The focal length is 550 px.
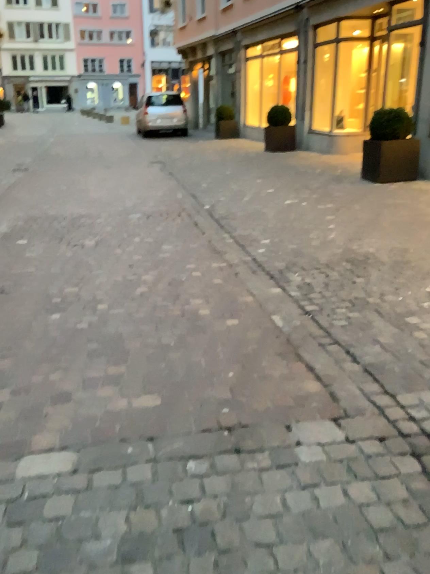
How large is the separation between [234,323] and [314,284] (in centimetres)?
92

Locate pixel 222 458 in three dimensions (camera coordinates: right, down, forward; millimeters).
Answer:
(27, 631, 2021)

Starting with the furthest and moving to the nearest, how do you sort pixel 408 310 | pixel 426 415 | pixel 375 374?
pixel 408 310
pixel 375 374
pixel 426 415

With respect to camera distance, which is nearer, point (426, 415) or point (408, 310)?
point (426, 415)

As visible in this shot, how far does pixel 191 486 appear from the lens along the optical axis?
1881mm

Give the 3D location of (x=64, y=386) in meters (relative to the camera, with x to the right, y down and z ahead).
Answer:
(-0.70, 0.46, 2.54)

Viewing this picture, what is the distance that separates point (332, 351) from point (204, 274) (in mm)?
1491

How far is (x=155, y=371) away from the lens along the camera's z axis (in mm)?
2673

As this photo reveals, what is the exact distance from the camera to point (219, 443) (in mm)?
2110

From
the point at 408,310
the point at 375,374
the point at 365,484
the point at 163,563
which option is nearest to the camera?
the point at 163,563

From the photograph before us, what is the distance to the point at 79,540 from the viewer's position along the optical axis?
1.65 meters

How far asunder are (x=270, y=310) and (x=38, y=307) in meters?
1.48

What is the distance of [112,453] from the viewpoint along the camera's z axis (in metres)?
2.05

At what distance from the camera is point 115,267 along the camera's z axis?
4349 millimetres

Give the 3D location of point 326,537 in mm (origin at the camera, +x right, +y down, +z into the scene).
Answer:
(340, 762, 1679)

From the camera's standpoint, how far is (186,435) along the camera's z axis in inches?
84.9

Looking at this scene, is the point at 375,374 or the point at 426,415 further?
the point at 375,374

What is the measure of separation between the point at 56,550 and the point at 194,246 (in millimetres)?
3531

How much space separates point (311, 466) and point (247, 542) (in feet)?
1.43

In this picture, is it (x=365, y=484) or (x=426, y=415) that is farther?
(x=426, y=415)

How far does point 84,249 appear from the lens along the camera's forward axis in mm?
4875

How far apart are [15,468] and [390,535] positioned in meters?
1.29

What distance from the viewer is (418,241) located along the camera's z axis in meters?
4.89
